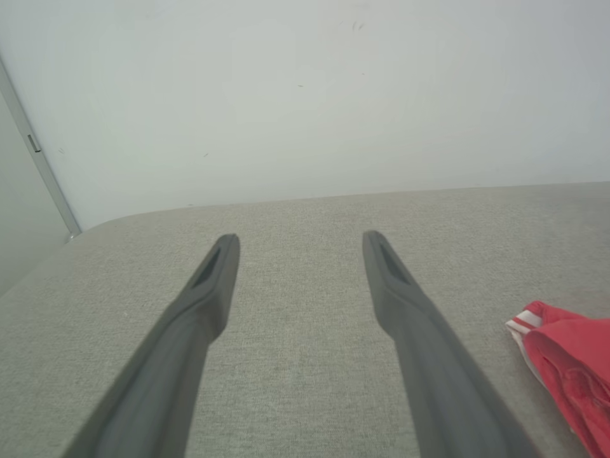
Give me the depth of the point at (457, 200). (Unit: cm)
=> 44.7 cm
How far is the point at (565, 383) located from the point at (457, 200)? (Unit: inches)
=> 12.1 in
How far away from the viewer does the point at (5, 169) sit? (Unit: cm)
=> 58.8 cm
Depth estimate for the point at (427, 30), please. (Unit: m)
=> 0.538 m
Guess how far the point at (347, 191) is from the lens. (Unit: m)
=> 0.693 m
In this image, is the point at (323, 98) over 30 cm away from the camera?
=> yes
